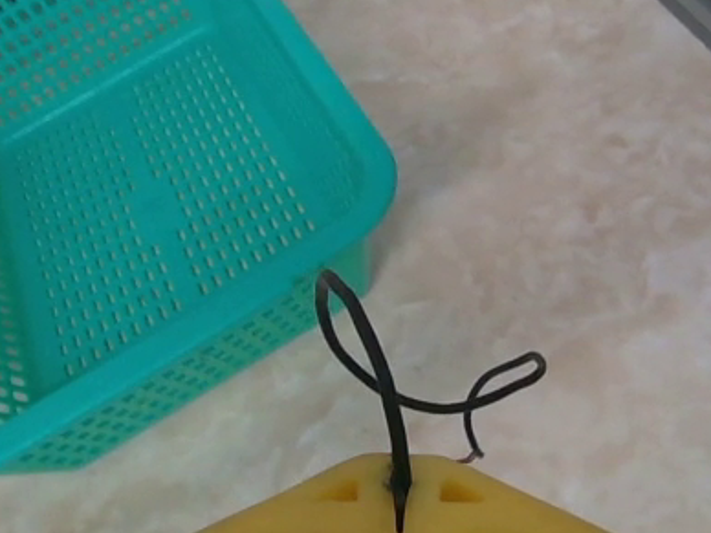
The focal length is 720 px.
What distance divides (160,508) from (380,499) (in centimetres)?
32.5

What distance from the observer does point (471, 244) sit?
393mm

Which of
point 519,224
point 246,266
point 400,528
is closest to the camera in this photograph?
point 400,528

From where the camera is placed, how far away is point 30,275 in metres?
0.473

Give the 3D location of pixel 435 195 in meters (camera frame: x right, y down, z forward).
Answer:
(0.047, -0.042, 0.416)

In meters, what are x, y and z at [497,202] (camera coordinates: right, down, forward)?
(0.080, -0.036, 0.401)

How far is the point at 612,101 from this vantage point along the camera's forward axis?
0.411m

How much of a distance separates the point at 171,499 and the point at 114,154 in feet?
0.812

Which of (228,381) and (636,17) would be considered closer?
(228,381)

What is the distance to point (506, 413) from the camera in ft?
1.125

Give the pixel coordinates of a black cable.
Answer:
(394, 444)

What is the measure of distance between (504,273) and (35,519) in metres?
0.277

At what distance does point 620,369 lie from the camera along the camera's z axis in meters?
0.336

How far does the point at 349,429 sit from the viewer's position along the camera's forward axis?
363 millimetres

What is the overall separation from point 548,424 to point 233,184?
24.5 cm

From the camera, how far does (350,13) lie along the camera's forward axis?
20.30 inches

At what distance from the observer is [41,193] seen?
1.674 ft

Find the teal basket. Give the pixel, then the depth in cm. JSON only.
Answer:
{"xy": [88, 196], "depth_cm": 49.5}

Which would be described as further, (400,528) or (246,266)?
(246,266)
